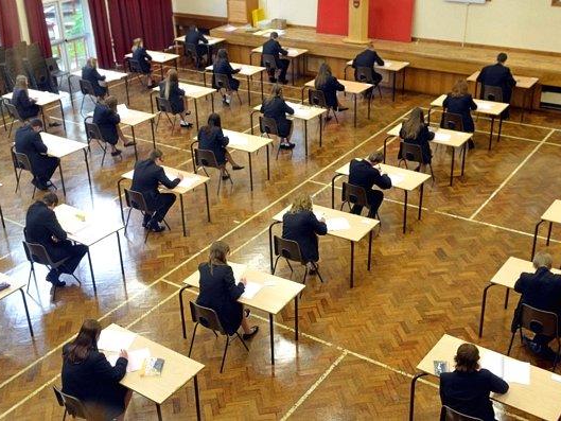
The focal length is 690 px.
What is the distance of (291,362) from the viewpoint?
22.2 ft

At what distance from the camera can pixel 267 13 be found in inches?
670

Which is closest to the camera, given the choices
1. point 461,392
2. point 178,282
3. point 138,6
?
point 461,392

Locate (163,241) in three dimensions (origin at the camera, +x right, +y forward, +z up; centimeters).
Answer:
(-153, 902, -40)

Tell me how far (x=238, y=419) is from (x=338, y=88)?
757 centimetres

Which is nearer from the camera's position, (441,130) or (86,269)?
(86,269)

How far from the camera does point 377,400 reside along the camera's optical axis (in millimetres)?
6262

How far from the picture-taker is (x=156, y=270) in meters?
8.37

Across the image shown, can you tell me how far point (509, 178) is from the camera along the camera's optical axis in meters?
10.6

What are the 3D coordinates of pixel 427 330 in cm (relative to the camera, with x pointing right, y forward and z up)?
(151, 720, -123)

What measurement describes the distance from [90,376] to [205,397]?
55.2 inches

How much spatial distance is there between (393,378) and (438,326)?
992 millimetres

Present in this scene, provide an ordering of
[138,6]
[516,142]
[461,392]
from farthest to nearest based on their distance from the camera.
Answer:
[138,6], [516,142], [461,392]

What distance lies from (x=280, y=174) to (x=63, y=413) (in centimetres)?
558

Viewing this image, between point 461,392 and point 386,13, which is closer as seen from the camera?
point 461,392

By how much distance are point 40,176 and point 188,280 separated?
4.51 meters

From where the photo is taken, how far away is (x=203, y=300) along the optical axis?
641 cm

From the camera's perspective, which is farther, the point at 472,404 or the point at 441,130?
the point at 441,130

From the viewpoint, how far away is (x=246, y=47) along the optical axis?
658 inches

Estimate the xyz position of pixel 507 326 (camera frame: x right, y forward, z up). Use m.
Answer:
(2.32, 7.21, -1.18)

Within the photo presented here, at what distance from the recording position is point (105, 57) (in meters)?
16.7

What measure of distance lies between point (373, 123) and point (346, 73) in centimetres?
271

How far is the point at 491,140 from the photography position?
38.5ft
